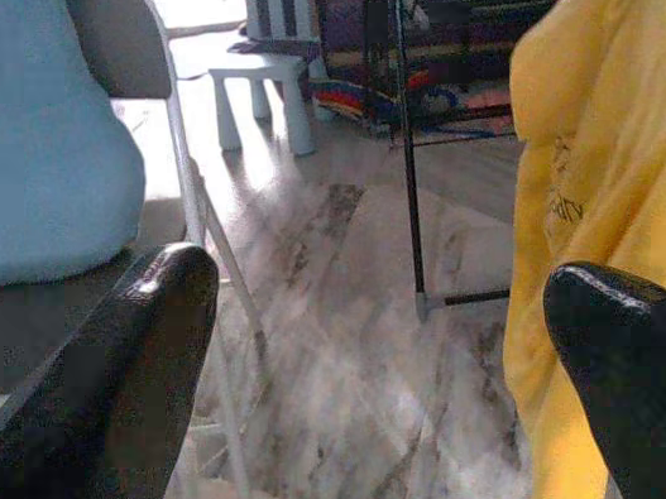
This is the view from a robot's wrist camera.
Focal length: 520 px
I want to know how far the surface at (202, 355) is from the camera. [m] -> Roughly 0.097 m from the viewpoint.
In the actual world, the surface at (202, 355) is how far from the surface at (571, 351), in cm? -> Best guess: 6.8 cm.
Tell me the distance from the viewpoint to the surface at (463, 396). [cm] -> 91.1 cm or so.
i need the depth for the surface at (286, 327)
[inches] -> Close to 42.5 in.
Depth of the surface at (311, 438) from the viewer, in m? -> About 0.885 m from the camera.
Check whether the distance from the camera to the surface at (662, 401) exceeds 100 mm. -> No.
